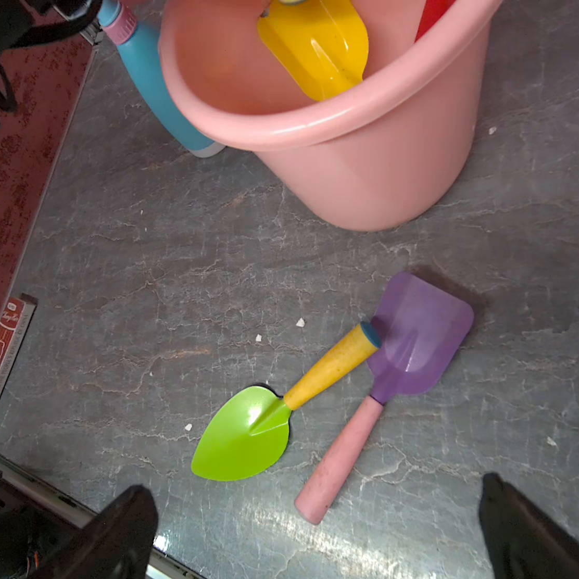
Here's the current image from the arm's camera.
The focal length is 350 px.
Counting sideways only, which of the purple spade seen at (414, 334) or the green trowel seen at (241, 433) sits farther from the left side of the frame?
the purple spade

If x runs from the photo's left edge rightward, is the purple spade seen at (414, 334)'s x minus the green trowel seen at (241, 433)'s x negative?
no

